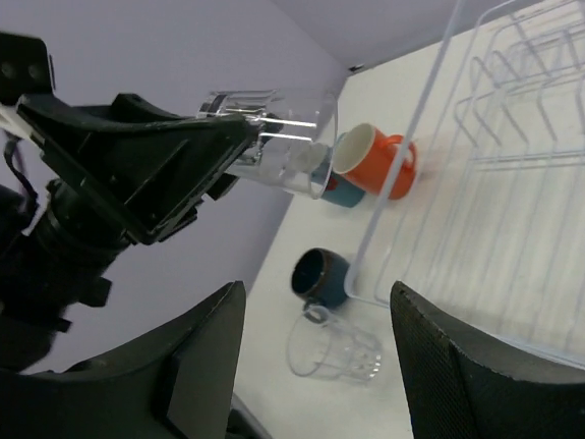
Cropping away the upper part of the picture bit by bit, which of the orange mug at <362, 164> or the dark blue mug at <322, 269> is the last to remain?
Answer: The dark blue mug.
Could the gripper sweep through the whole right half of the photo and hit the part of the dish rack at <511, 232>?
Answer: Yes.
Coming at the orange mug at <362, 164> from the side opposite the gripper: is that from the left or right in the image?
Answer: Right.
